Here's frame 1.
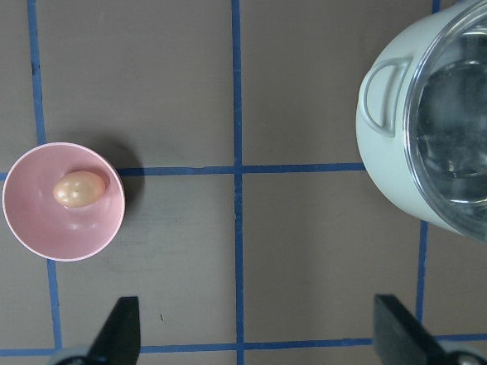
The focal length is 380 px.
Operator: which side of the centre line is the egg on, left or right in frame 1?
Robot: left
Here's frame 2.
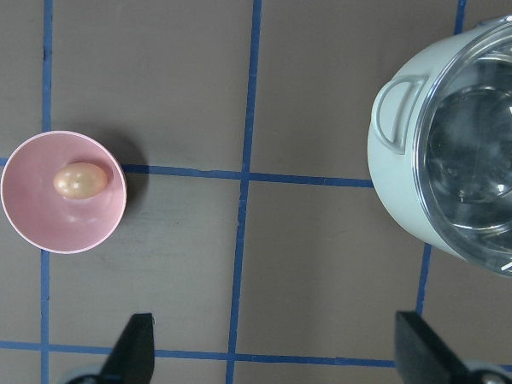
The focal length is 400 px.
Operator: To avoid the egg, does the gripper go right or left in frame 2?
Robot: right
